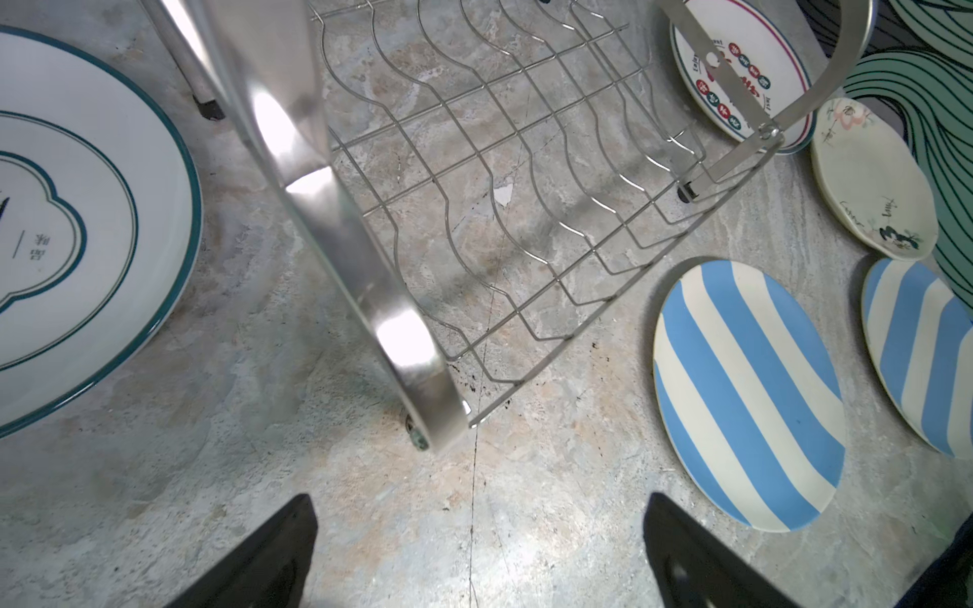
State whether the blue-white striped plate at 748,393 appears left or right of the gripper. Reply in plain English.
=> For the blue-white striped plate at 748,393, it's right.
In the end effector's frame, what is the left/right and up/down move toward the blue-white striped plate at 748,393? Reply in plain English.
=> Shift 23.0 centimeters right and 10.0 centimeters down.
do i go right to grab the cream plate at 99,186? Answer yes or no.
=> No.
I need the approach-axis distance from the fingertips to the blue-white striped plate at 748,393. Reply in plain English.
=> I'd say 16.5 centimeters.
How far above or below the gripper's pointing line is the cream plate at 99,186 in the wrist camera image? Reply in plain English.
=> Roughly 6.2 centimeters up.
